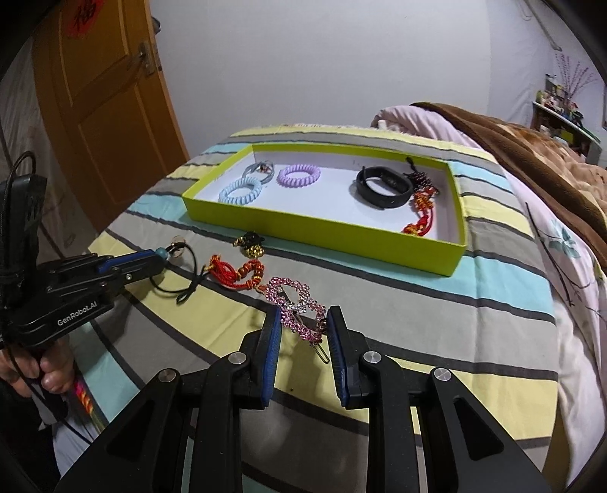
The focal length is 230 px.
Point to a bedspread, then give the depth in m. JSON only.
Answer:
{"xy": [379, 300], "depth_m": 0.157}

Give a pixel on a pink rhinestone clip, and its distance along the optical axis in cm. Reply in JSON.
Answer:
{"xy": [298, 305], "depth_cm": 13.0}

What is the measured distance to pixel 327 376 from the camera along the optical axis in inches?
4.93

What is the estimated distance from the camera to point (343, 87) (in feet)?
3.443

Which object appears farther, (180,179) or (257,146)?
(180,179)

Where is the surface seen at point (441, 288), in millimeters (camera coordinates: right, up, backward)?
(106, -25, -154)

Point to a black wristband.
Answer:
[383,189]

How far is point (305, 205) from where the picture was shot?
0.242m

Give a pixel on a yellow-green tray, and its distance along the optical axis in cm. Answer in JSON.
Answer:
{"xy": [323, 228], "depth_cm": 17.7}

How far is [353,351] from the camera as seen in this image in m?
0.082

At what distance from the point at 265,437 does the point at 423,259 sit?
0.524 feet

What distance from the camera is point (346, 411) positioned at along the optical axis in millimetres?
108

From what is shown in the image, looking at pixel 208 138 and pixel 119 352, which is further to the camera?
pixel 208 138

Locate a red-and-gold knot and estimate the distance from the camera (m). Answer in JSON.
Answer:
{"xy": [237, 273], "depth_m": 0.182}

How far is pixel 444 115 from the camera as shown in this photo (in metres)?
0.486

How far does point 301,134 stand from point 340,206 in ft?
0.892

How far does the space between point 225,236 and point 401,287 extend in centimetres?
17.0

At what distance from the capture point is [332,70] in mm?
976

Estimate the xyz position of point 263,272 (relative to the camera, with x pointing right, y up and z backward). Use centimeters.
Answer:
(-3.1, -1.4, -18.4)

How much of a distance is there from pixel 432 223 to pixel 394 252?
0.218 ft

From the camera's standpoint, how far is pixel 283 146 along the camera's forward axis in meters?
0.308

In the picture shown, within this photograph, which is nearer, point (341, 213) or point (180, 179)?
point (341, 213)
